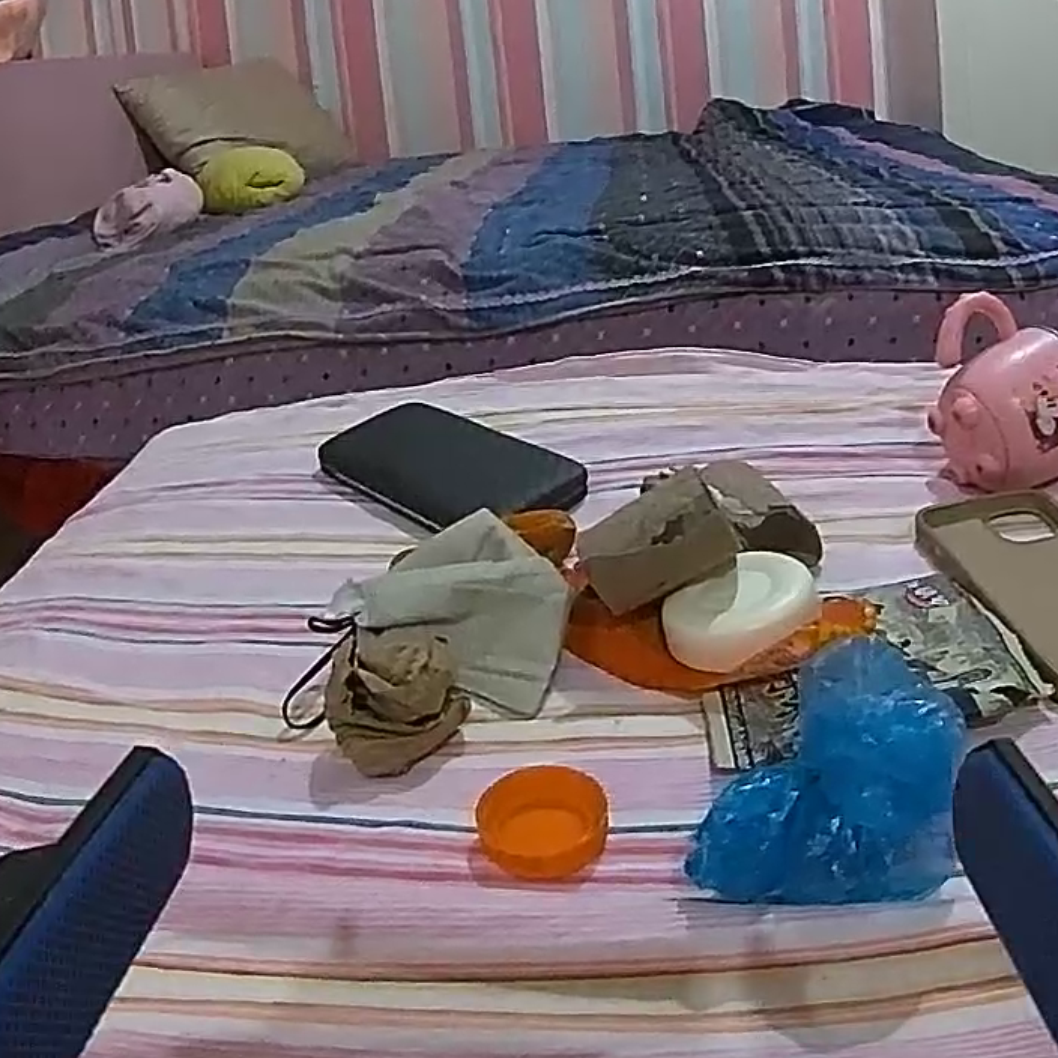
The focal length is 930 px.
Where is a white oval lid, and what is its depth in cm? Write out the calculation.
Location: (741, 609)
Edge pixels: (674, 655), (812, 573)
Size in the image = √((812 - 674)² + (655 - 573)²) = 161 px
Physical size ≈ 6.2 cm
Distance = focal length × physical size / size in the image = 930 × 6.2 / 161 = 35.8 cm
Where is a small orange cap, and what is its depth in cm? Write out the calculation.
Location: (543, 818)
Edge pixels: (474, 824), (609, 824)
Size in the image = 609 - 474 = 135 px
Physical size ≈ 4.1 cm
Distance = focal length × physical size / size in the image = 930 × 4.1 / 135 = 28.2 cm
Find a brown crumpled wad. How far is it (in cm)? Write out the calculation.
Location: (395, 696)
Edge pixels: (365, 632), (418, 763)
Size in the image = √((418 - 365)² + (763 - 632)²) = 141 px
Physical size ≈ 4.9 cm
Distance = focal length × physical size / size in the image = 930 × 4.9 / 141 = 32.3 cm
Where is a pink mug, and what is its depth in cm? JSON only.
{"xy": [1018, 411], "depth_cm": 42.0}
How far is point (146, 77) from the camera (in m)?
2.35
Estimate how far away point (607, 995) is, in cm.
21.8
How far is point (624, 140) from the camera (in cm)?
241.3
